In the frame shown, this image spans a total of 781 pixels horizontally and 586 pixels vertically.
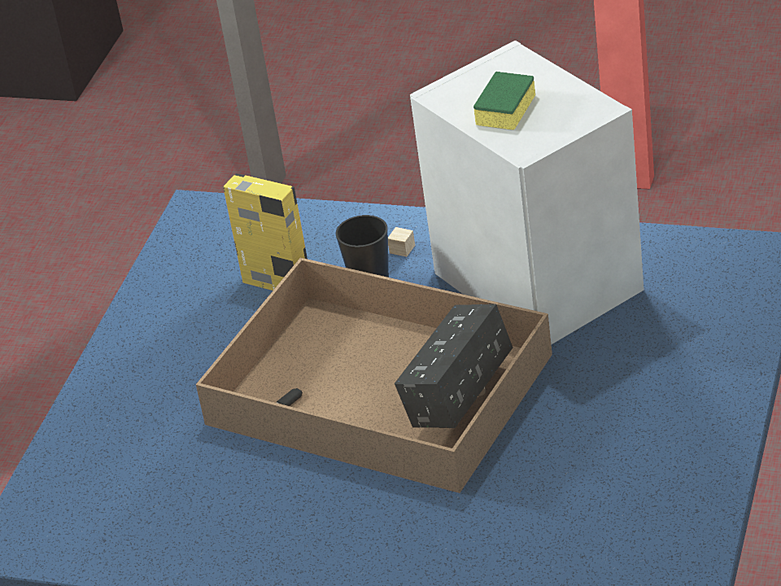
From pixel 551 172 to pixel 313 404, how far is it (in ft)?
1.549

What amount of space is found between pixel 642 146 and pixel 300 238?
5.656 feet

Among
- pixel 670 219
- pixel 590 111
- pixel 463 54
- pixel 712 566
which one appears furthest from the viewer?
pixel 463 54

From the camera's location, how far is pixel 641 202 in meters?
4.936

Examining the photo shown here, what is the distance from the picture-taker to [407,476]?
3.028 meters

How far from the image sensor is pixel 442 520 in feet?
9.719

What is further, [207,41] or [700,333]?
[207,41]

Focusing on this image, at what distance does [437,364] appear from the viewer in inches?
119.66

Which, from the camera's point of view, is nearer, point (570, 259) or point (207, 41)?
point (570, 259)

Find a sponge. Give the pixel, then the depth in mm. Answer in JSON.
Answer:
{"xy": [504, 100], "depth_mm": 3085}

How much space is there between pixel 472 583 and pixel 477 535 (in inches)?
3.37

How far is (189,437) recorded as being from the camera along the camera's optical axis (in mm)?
3152

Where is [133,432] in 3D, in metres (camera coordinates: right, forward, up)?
(-0.362, 3.175, -0.196)

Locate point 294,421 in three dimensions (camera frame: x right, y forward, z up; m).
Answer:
(-0.131, 3.070, -0.174)

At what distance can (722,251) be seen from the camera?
333.3cm

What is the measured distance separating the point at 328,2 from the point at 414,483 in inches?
114.65

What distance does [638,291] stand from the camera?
3278mm

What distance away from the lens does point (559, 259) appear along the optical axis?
3.140m
